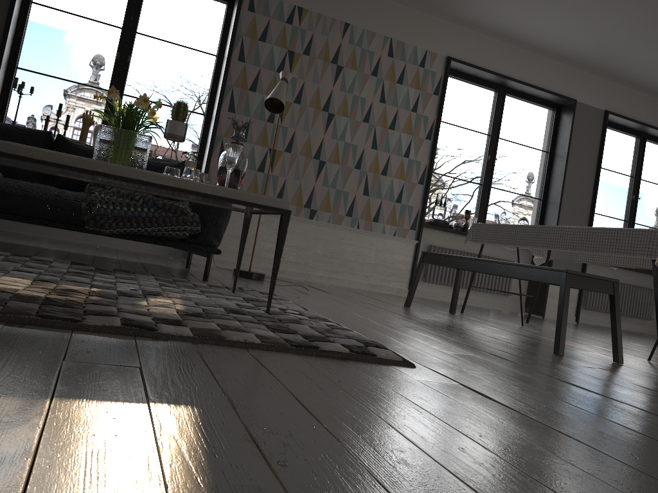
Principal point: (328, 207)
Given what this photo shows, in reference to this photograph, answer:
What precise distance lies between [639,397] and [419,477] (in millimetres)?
1581

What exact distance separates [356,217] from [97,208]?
298cm

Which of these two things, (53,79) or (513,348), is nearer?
(513,348)

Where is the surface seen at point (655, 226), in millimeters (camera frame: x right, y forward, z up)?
(28644, 49937, -1691)

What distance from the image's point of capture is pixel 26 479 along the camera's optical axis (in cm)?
67

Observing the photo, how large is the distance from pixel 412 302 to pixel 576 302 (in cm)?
275

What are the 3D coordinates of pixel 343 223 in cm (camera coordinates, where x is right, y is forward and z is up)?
(15, 572, -15)

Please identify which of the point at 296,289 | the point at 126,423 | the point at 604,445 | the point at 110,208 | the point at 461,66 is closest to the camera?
the point at 126,423

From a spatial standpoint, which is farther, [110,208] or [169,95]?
[169,95]

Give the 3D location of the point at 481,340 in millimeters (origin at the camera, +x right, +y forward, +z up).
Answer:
(814, 3031, -709)

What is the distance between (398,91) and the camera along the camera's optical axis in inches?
234

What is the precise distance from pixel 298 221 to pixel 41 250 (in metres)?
2.44

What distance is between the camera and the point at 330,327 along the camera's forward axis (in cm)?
227

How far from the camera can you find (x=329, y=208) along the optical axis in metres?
5.66

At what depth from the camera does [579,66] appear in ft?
22.1

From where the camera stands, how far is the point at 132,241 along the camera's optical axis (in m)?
5.25

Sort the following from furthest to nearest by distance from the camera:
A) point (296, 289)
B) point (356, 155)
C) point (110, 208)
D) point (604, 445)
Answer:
1. point (356, 155)
2. point (296, 289)
3. point (110, 208)
4. point (604, 445)

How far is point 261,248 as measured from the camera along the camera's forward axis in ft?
17.7

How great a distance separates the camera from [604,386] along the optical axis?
2195 millimetres

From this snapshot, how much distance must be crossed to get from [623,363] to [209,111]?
13.2ft

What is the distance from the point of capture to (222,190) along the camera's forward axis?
7.62ft

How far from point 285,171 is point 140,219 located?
230cm

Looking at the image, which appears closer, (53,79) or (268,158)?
(268,158)
